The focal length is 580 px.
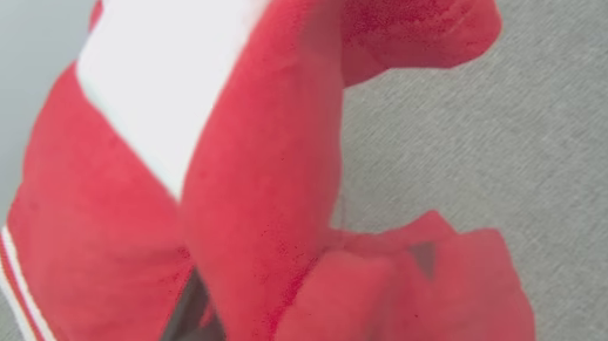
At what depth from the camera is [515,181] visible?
31.1cm

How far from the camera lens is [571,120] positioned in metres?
0.326

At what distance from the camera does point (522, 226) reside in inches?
11.66

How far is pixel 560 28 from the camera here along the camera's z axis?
1.196ft

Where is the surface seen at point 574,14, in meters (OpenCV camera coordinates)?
(0.168, -0.098, 0.369)

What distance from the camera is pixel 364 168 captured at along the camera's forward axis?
333 millimetres

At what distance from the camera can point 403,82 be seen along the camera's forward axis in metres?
0.363

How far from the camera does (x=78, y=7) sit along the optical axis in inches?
19.13

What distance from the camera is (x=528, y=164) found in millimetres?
315

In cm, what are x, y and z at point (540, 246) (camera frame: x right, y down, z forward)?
(11.7, 3.8, 28.8)

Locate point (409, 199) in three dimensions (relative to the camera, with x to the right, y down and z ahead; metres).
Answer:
(0.056, 0.016, 0.316)

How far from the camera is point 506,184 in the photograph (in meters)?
0.311
